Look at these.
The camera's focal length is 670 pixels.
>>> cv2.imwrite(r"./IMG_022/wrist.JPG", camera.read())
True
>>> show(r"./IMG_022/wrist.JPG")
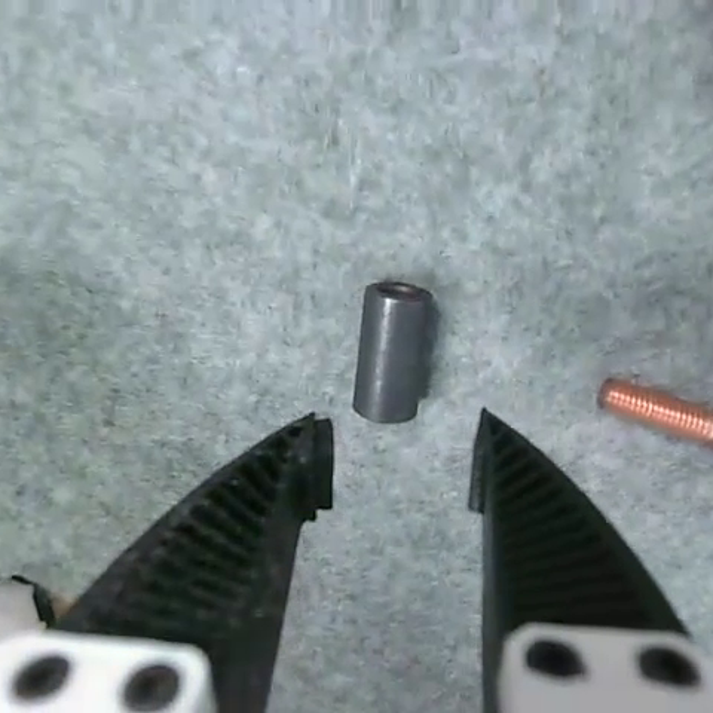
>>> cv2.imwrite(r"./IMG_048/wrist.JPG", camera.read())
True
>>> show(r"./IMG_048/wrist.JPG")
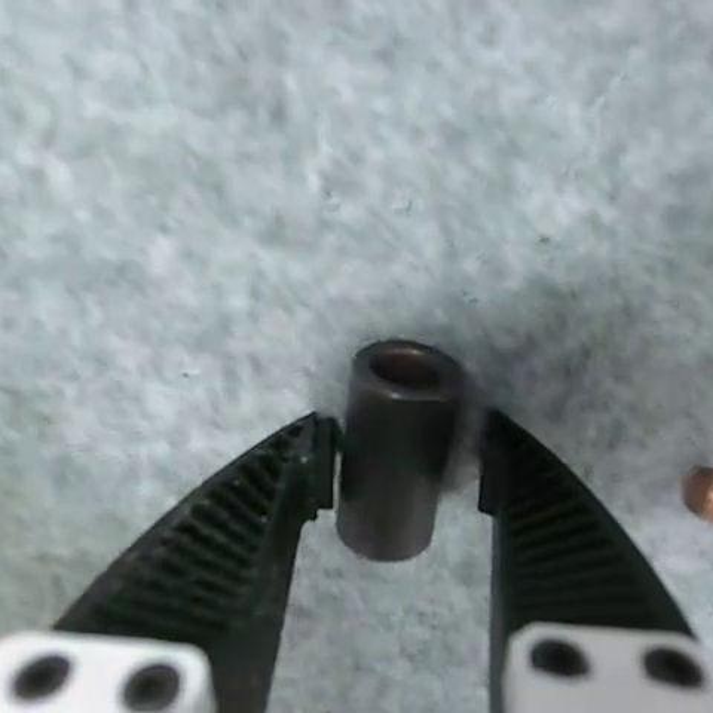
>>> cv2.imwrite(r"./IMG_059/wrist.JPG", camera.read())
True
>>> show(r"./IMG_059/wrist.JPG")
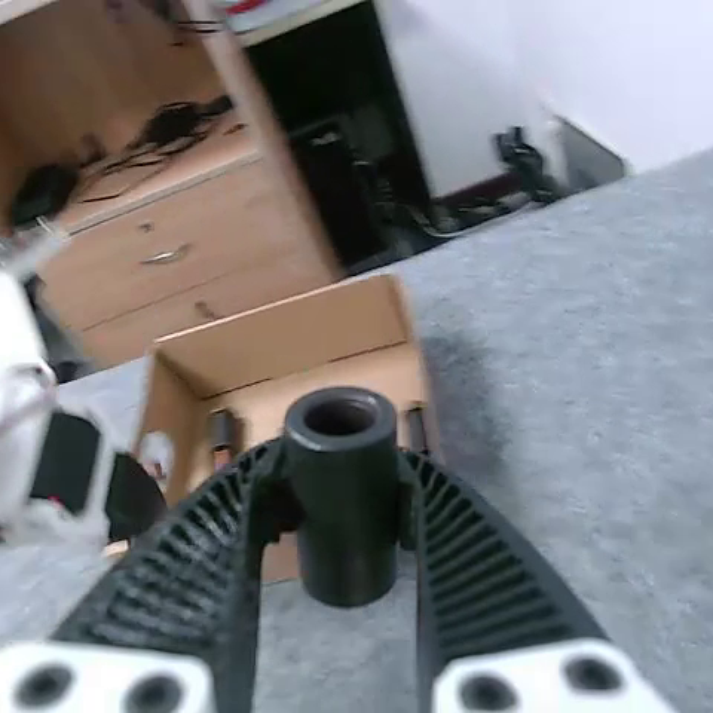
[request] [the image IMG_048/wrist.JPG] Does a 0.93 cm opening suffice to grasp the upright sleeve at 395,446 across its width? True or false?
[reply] False.
